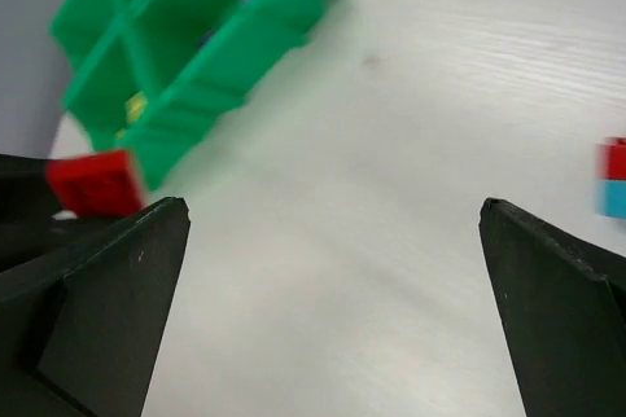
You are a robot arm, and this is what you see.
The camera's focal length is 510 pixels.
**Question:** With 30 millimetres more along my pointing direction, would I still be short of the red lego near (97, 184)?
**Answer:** Yes

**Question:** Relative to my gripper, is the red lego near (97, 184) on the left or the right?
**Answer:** Left

